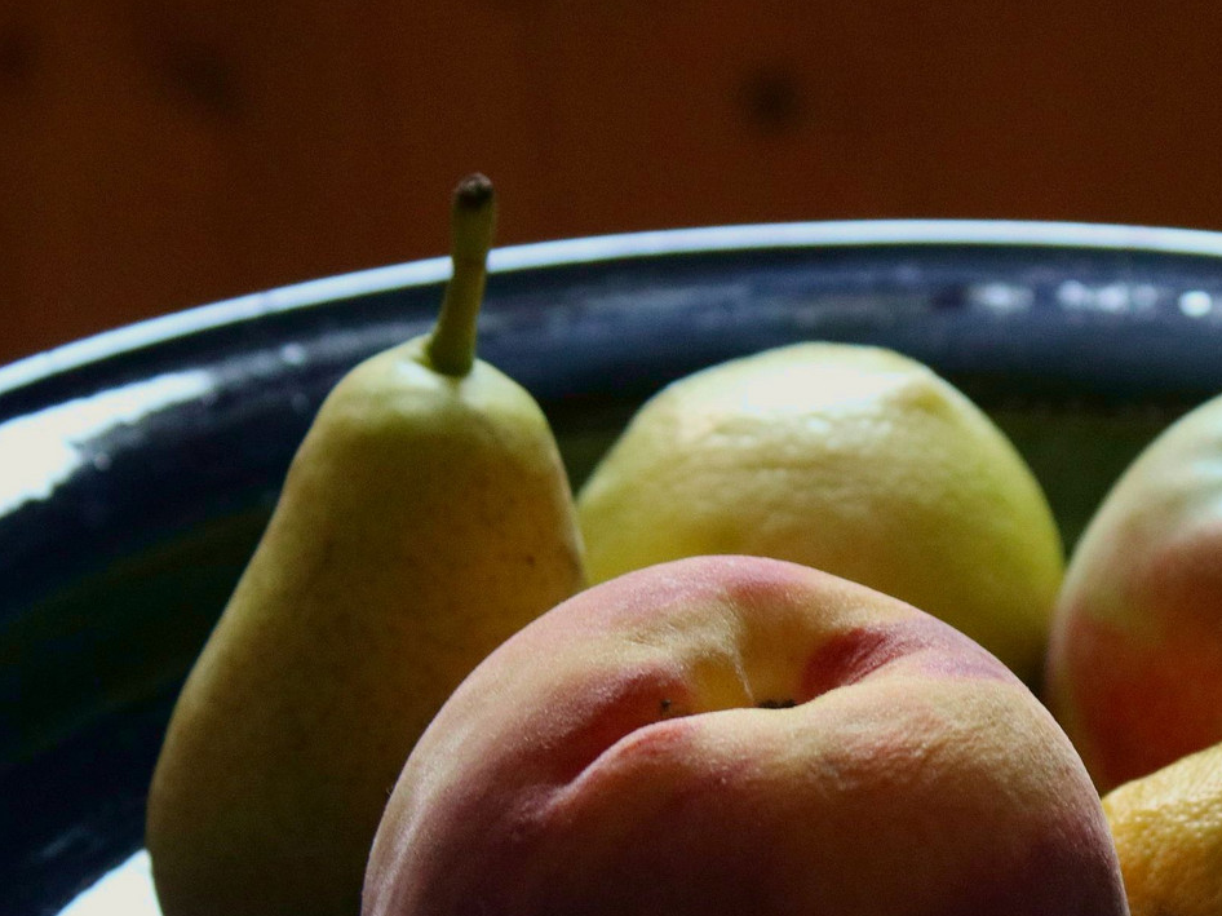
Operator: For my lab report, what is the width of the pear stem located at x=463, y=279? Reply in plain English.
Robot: I'd estimate 5 millimetres.
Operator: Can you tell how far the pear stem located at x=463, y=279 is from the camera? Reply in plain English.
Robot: Maybe 437 millimetres.
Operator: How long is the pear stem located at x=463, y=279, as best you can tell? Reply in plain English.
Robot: Best guess, 26 millimetres.
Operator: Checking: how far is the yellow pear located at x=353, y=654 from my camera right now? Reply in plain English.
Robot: Its depth is about 416 millimetres.
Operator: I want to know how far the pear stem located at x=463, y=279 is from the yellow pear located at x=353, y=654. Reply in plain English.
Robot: They're about 54 millimetres apart.
